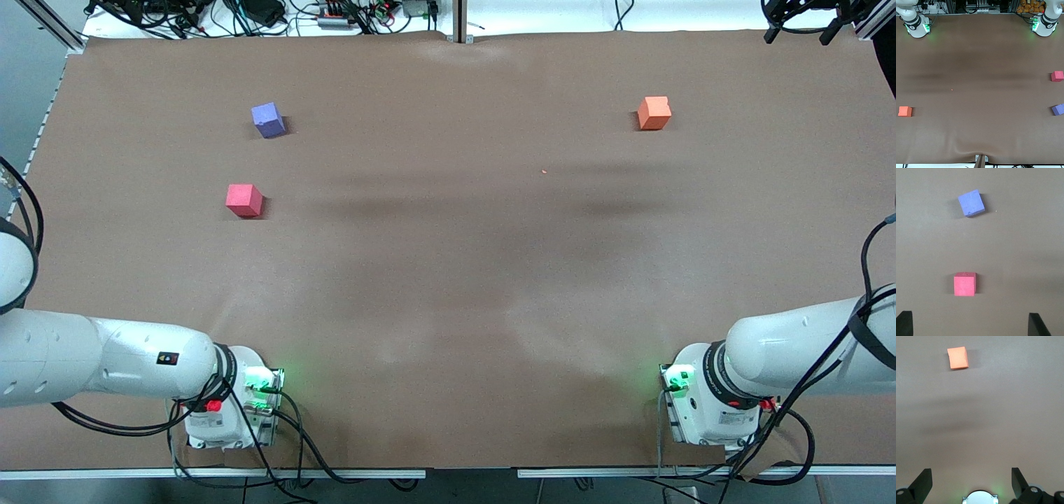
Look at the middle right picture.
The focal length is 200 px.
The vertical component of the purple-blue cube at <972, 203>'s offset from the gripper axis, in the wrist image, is 0.16 m up.
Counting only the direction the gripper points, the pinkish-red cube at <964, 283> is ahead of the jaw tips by 0.41 m.
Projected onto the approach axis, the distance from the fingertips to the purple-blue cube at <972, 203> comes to 0.41 m.
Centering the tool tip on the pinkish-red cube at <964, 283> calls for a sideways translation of 0.04 m to the left.
